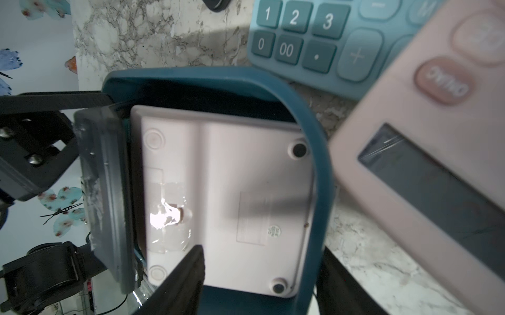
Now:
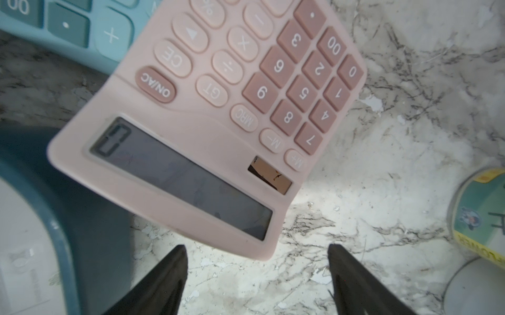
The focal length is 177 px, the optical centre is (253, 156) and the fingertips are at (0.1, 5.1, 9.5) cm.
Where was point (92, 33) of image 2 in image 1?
[336, 58]
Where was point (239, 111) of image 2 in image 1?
out of view
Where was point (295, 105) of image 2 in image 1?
out of view
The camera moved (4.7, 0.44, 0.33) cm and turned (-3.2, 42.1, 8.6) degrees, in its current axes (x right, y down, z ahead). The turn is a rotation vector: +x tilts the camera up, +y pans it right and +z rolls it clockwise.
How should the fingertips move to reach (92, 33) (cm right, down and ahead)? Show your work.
Same point in image 1: (336, 58)
Lens distortion: small
With the camera's turn undone = (336, 58) rotated by (3.2, -42.1, -8.6) degrees = (183, 46)
Shift in x = 183 − 92 = 91 px
Pixels from centre = 183 − 253 = -70 px
Depth = (focal length × move right − pixels from centre × move ahead) / shift = (177 × 4.7 − (-70) × 0.33) / 91 = (831.9 − (-23.1)) / 91 = 855 / 91 = 9.4 cm
Right of the camera ≈ -8.6 cm
Down from the camera ≈ -6.1 cm
From the fingertips = (right, down, depth) − fingertips = (-8.6, -6.1, 9.4) − (0.1, 5.1, 9.5) = (-8.7, -11.2, -0.1) cm
Would closing now pinch that exact spot? no
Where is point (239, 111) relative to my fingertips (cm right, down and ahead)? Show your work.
Same point in image 1: out of view, so can't triangulate
Depth by eye ≈ 8.8 cm
Right of the camera = (x − centre x) × depth / focal length = (239 − 253) × 8.8 / 177 = -0.7 cm
Down from the camera = (y − centre y) × depth / focal length = (111 − 156) × 8.8 / 177 = -2.2 cm
From the fingertips = (right, down, depth) − fingertips = (-0.7, -2.2, 8.8) − (0.1, 5.1, 9.5) = (-0.8, -7.3, -0.7) cm
Would closing now pinch that exact spot? no
